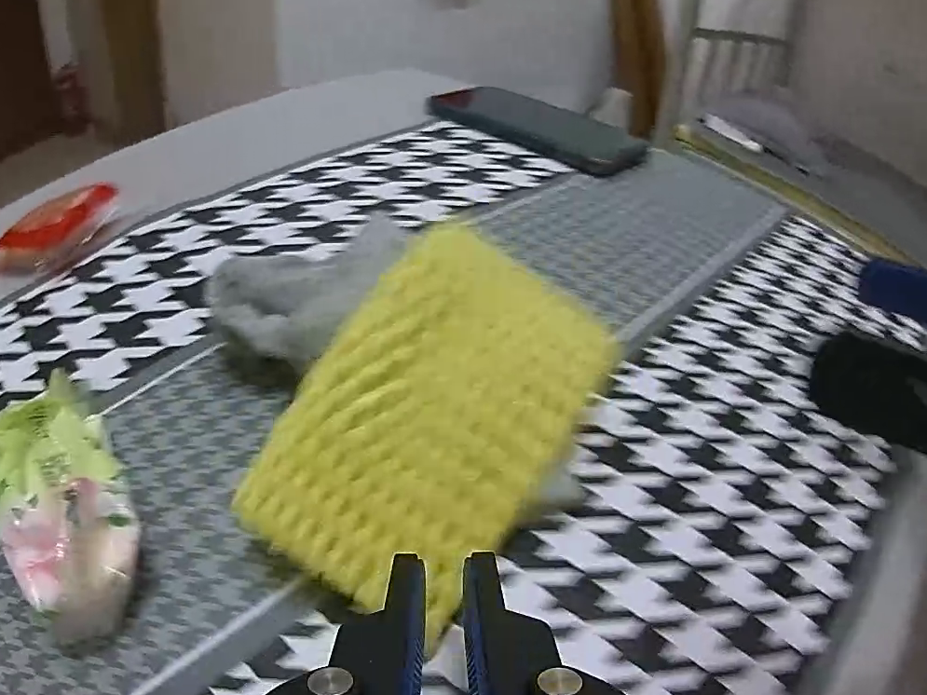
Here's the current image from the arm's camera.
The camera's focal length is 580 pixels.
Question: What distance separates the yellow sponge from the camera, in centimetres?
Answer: 15.5 cm

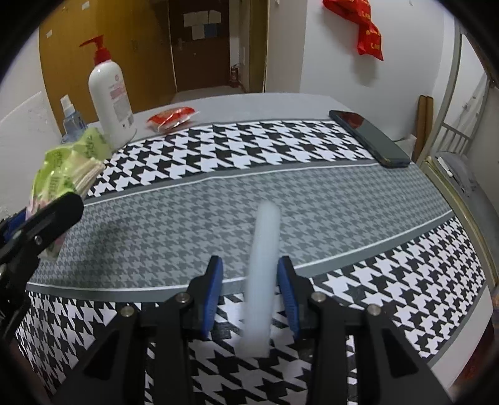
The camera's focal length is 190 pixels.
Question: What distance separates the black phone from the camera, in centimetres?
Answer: 21.8 cm

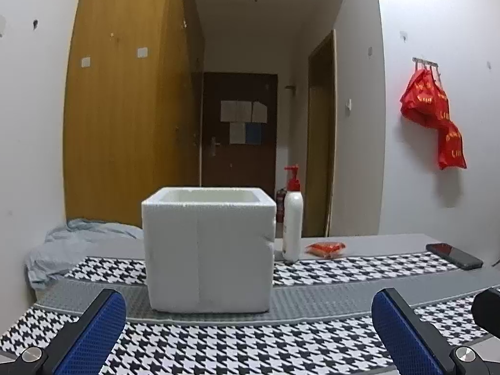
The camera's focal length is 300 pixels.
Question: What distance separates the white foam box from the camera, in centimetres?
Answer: 38.9 cm

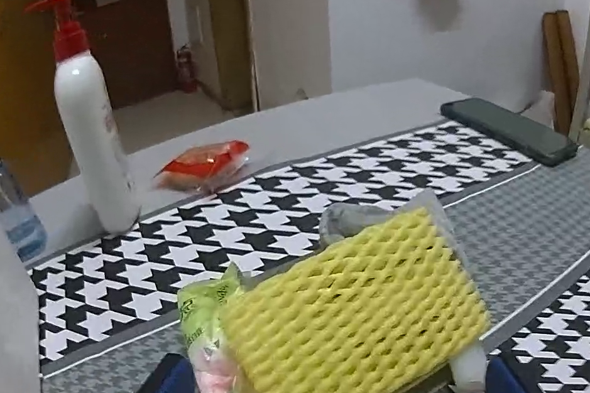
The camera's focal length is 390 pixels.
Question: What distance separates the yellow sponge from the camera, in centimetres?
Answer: 15.9 cm

